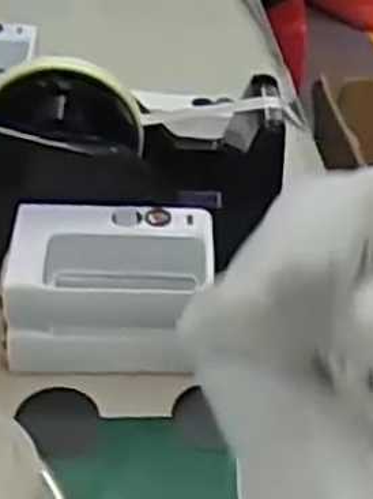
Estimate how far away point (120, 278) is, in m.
0.42
